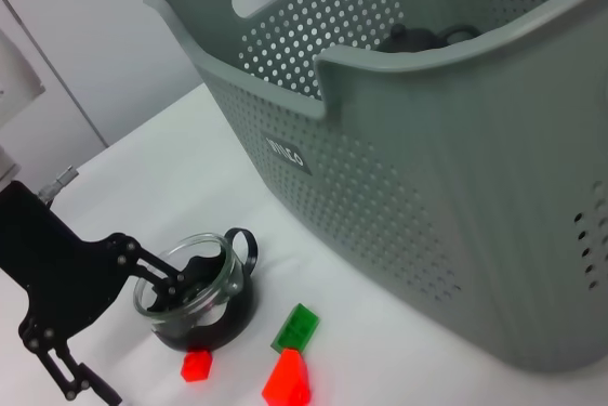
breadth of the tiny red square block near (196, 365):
0.7 inches
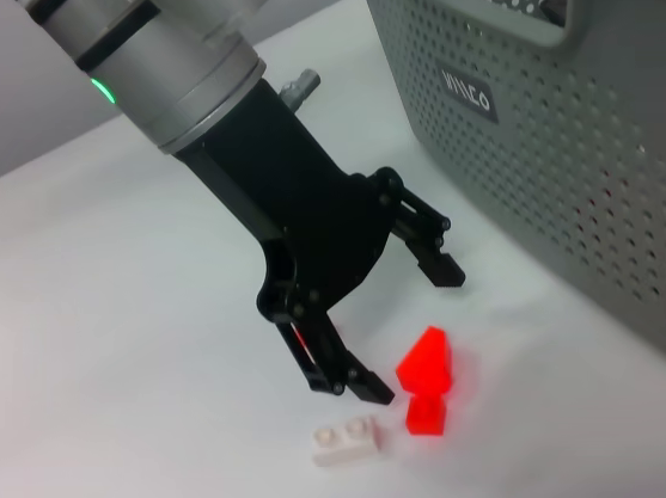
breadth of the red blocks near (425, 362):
1.0 inches
